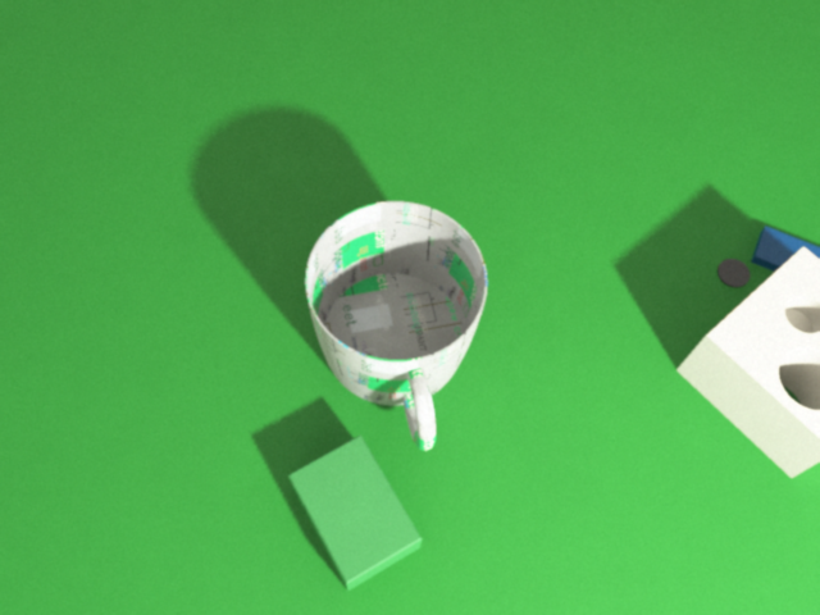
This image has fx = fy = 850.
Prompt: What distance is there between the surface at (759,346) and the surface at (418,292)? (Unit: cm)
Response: 20 cm.

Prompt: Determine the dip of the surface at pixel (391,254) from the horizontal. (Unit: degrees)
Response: 85 degrees.

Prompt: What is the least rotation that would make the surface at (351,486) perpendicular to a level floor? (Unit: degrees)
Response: 90 degrees.

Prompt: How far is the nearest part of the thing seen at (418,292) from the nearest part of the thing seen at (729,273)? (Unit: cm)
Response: 17 cm.

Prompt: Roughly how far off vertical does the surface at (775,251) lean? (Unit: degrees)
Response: 90 degrees.

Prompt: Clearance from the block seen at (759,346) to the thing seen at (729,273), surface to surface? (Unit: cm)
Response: 1 cm.

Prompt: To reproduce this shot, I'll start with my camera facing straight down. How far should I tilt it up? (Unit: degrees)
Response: 26 degrees.

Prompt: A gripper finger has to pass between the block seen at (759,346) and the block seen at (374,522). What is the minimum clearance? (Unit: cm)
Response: 19 cm.

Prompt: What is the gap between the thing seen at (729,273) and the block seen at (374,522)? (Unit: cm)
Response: 26 cm.

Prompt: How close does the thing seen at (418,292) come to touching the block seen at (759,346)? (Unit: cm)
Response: 13 cm.

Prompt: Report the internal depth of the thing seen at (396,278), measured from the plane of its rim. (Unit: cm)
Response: 7 cm.

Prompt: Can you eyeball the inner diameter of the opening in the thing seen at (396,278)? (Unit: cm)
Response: 10 cm.

